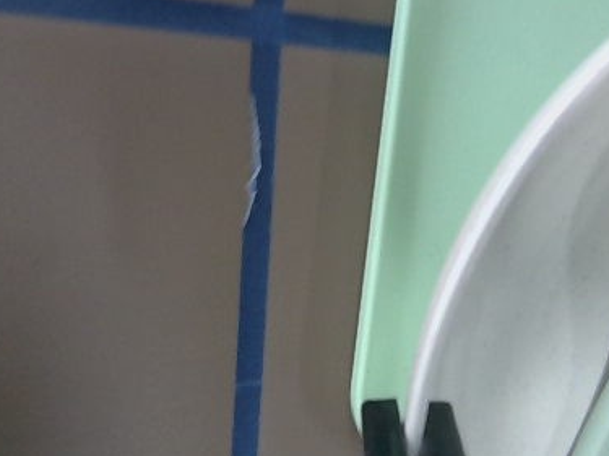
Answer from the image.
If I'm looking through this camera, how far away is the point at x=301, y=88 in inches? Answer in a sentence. The point at x=301, y=88 lies at roughly 9.8 inches from the camera.
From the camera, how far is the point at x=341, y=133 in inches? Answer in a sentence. The point at x=341, y=133 appears at a camera distance of 10.1 inches.
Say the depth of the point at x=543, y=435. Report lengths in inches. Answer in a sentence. Seen from the camera, the point at x=543, y=435 lies at a depth of 7.1 inches.
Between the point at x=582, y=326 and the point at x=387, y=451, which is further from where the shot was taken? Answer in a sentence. Seen from the camera, of the point at x=387, y=451 and the point at x=582, y=326 the further one is the point at x=582, y=326.
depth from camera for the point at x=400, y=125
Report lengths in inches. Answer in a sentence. From the lens, the point at x=400, y=125 is about 10.2 inches away.
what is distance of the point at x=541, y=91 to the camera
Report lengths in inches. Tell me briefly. The point at x=541, y=91 sits 10.7 inches from the camera.
